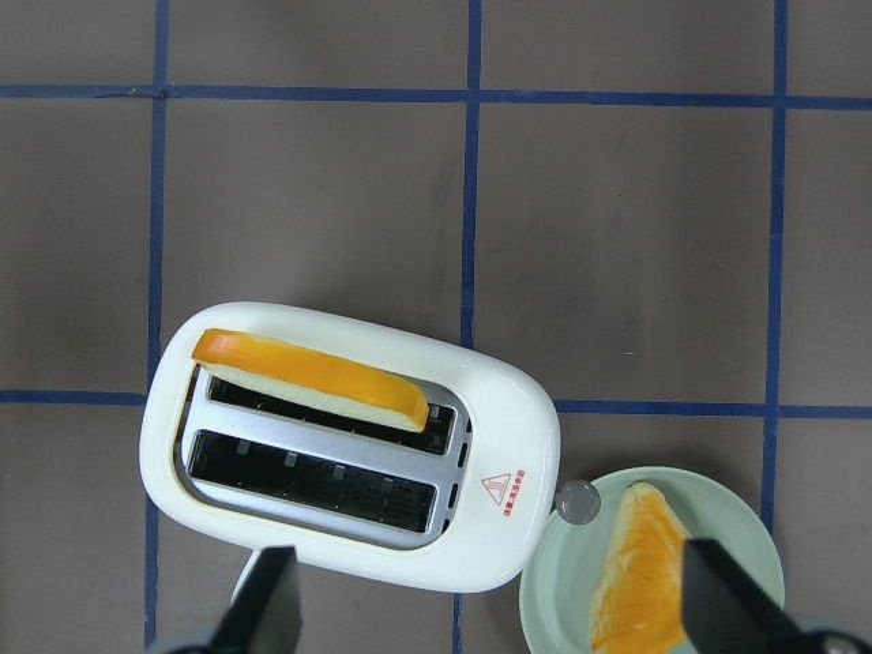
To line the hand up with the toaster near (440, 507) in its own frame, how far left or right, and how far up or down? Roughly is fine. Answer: 1 cm left, 5 cm down.
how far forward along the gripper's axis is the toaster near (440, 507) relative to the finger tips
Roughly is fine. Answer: 17 cm.
